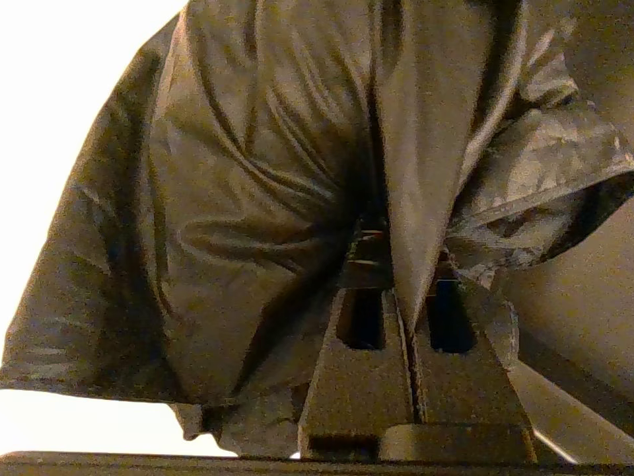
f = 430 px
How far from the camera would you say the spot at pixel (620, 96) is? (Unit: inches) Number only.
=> 11.2
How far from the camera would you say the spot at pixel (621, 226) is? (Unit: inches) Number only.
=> 12.7
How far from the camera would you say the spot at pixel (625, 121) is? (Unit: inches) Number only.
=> 11.4
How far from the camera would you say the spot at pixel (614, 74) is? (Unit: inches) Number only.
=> 11.1
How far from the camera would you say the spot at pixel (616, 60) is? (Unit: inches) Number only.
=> 10.9
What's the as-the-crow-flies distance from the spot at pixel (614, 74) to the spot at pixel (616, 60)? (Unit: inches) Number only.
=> 0.4
